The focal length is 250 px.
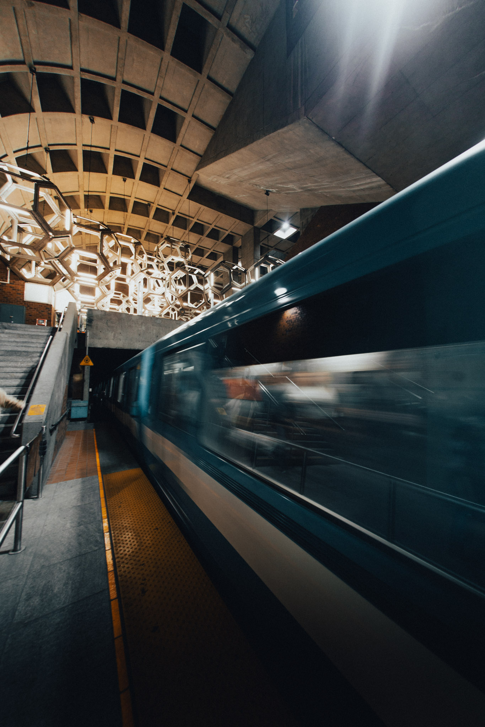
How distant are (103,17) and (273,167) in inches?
207

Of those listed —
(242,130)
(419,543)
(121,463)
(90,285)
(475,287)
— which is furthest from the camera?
(90,285)

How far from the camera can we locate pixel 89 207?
12195 millimetres

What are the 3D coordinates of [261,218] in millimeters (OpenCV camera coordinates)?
(908, -6980, 12141)

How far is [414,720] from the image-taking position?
2.41 feet

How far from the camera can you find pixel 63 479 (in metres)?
4.04

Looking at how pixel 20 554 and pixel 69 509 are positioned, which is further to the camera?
pixel 69 509

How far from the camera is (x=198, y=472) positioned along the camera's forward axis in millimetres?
2166

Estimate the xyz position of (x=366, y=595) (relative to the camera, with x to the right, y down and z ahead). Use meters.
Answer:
(0.43, 0.80, 0.87)

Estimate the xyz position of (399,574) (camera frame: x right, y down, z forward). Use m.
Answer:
(0.50, 0.68, 0.81)

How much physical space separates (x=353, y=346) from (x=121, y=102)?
1166 cm

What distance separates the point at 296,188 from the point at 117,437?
8306 millimetres

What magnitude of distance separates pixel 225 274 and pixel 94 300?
9.76m

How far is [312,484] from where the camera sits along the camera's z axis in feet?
10.4

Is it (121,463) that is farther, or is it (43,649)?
(121,463)

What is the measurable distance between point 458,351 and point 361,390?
2016 millimetres

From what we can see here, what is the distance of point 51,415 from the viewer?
439 cm

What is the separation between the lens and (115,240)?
7.29 metres

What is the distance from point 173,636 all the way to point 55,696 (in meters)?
0.59

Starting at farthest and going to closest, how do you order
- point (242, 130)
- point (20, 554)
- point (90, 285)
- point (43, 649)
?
point (90, 285) > point (242, 130) > point (20, 554) > point (43, 649)

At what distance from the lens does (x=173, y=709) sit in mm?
1208

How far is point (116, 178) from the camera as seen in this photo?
35.0ft

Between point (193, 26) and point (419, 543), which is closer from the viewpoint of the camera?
point (419, 543)
